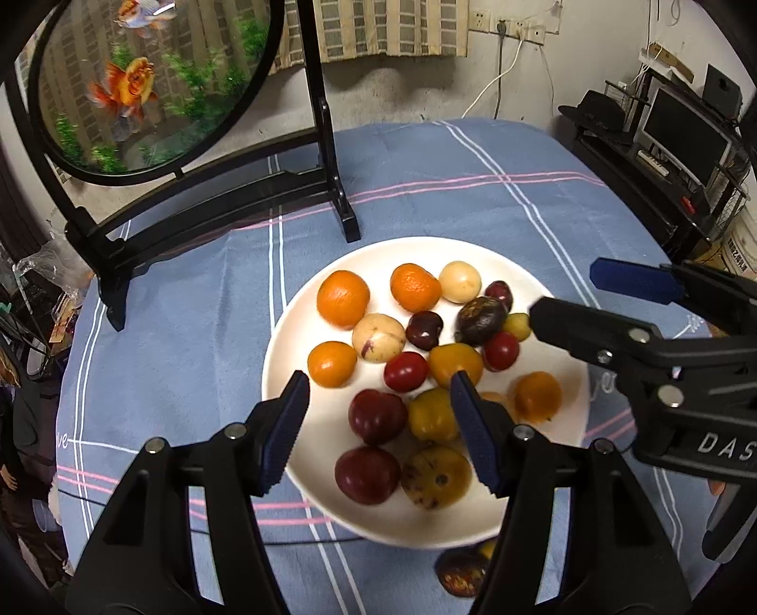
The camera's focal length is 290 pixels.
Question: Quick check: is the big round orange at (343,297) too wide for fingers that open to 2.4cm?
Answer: Yes.

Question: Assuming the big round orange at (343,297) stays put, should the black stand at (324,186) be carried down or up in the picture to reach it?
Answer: Down.

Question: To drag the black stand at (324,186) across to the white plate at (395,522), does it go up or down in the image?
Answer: Down.

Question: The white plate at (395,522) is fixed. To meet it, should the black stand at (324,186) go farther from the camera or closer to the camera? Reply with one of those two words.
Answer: Closer.

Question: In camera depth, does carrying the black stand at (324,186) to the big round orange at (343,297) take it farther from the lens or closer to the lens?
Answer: Closer.

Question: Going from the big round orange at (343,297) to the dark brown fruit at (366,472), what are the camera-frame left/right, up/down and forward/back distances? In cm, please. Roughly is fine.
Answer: 2cm right, 10cm down and 7cm back.

